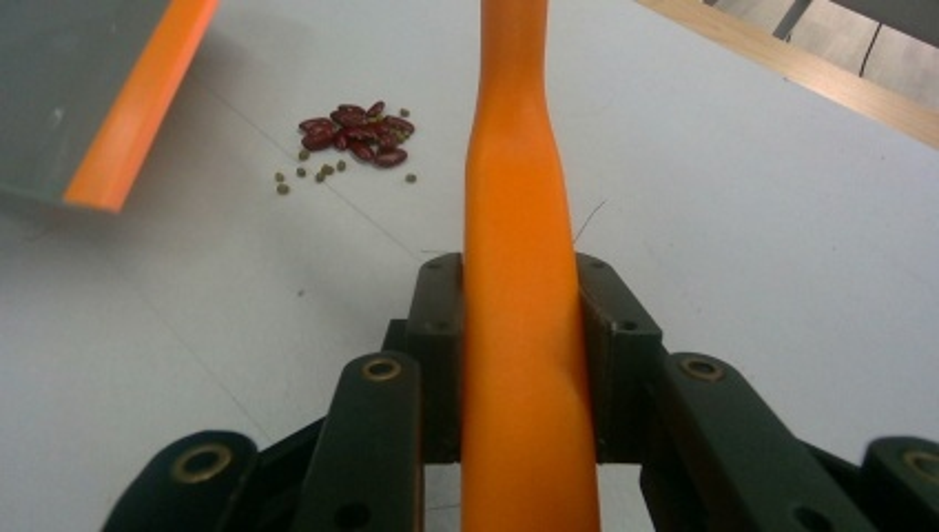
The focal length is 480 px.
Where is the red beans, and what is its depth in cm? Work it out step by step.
Pixel: (355, 131)
Edge pixels: (312, 119), (403, 140)
Span in pixels = sqrt((403 - 312)^2 + (140 - 119)^2) = 93 px
Actual span ≈ 4.9 cm
Depth = focal length * actual span / span in pixels = 480 * 4.9 / 93 = 25.3 cm
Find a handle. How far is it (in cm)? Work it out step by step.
Pixel: (521, 222)
Edge pixels: (463, 265), (574, 265)
Span in pixels = 574 - 463 = 111 px
Actual span ≈ 2.2 cm
Depth = focal length * actual span / span in pixels = 480 * 2.2 / 111 = 9.5 cm
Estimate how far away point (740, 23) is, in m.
0.423
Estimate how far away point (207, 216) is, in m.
0.215
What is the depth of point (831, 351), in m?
0.216
